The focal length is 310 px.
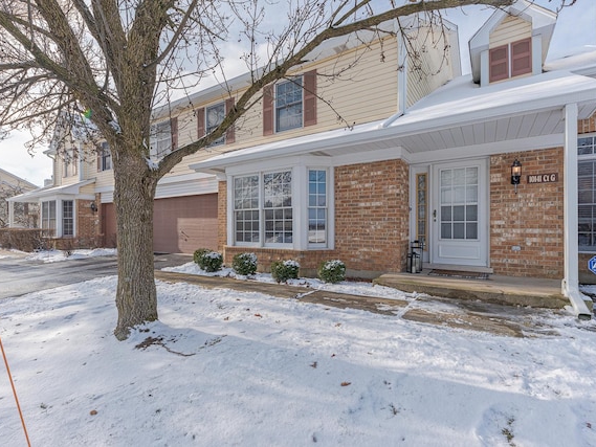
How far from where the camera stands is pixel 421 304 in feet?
15.7

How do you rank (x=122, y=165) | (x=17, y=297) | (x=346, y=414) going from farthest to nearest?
(x=17, y=297)
(x=122, y=165)
(x=346, y=414)

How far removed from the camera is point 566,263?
4.62m

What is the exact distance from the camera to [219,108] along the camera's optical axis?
1060 cm

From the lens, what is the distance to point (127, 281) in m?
3.69

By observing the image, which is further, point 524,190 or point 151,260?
point 524,190

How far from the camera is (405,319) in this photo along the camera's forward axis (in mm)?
4063

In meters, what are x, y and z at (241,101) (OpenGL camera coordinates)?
(-0.67, 1.45, -3.69)

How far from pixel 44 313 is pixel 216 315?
111 inches

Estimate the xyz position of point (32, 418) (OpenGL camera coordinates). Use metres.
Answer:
(-1.98, -1.46, -2.28)

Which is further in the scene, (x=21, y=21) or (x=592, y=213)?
(x=592, y=213)

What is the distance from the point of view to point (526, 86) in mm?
5979

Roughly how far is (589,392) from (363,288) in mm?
3579

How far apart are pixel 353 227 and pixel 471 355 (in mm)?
4310

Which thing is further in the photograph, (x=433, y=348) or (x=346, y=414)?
(x=433, y=348)

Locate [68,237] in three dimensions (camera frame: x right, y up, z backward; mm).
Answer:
(-11077, -656, -14776)

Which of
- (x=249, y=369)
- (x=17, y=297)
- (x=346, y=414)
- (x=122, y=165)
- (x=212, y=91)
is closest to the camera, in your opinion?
(x=346, y=414)

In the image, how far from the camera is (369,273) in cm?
690

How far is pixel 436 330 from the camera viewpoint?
144 inches

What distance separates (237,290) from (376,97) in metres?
5.41

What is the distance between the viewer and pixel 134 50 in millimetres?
3480

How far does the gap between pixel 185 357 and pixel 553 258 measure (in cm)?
645

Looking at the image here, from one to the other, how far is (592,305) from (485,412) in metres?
3.36
